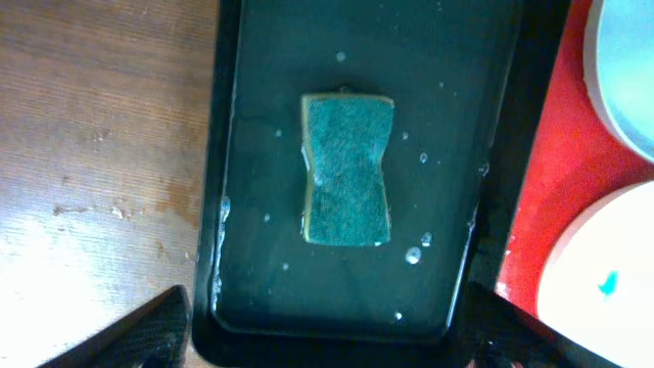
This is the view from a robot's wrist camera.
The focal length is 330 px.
<question>Taking the point where the gripper's fingers meet when closed as the origin, give the x, y, z location of the green sponge in cm along the camera axes, x right, y down, z forward.</question>
<answer>(1.1, -7.2, 9.9)</answer>
